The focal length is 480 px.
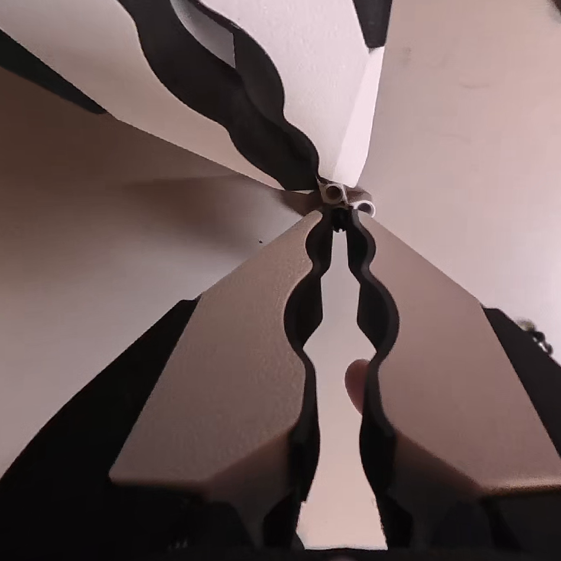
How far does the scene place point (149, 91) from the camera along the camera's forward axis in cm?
10.2

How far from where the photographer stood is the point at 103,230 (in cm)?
17.8

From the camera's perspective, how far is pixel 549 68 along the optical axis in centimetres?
12.8

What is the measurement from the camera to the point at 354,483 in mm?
222

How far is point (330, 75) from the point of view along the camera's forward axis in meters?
0.091

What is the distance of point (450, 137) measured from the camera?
0.142m
